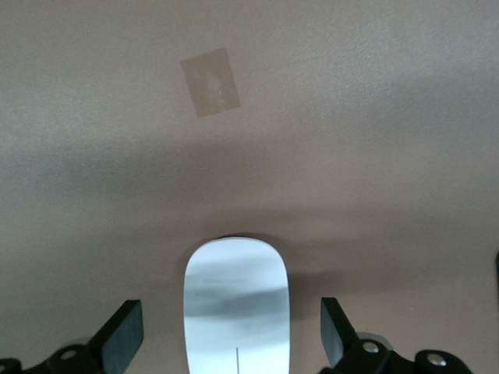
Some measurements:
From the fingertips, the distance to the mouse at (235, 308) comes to 0.2 inches.
